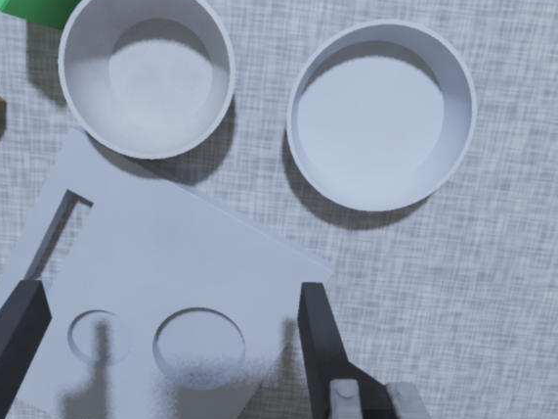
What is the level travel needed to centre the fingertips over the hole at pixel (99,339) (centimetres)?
7.3
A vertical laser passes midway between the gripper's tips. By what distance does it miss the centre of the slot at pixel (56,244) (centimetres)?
6.7
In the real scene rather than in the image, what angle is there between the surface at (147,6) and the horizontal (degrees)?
60
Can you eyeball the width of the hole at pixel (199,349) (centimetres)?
4.7
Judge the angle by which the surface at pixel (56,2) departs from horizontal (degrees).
90
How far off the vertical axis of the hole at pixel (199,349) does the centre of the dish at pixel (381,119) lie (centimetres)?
14.1
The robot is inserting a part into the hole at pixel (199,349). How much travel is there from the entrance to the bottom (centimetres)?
1.1
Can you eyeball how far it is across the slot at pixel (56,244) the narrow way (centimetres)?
1.4
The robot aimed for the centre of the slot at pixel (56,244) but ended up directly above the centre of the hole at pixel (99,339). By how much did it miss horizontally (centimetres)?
5.3
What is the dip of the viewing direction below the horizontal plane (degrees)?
74
